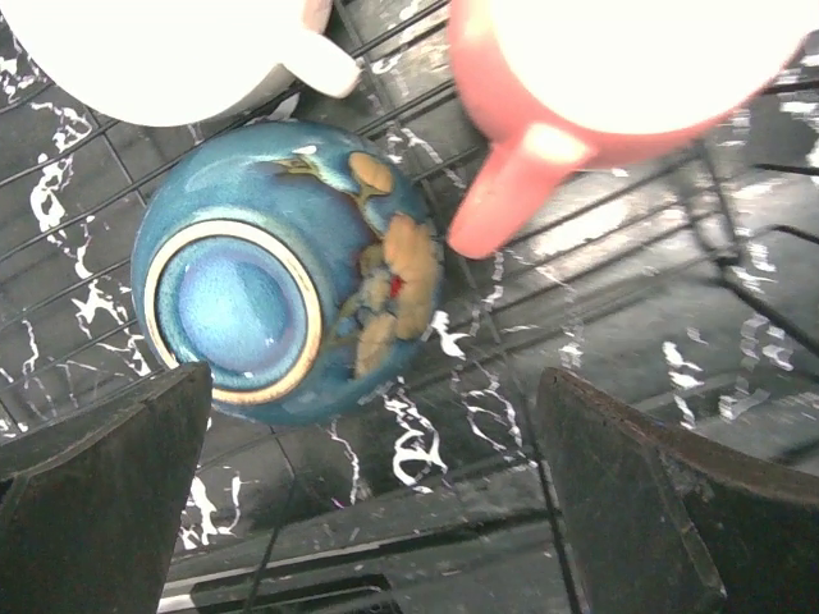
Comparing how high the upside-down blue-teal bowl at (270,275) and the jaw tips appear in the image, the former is higher.
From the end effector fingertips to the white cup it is 4.8 inches.
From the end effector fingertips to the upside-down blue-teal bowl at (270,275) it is 1.8 inches.
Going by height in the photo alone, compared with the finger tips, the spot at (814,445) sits lower.
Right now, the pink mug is 3.6 inches from the gripper tips.
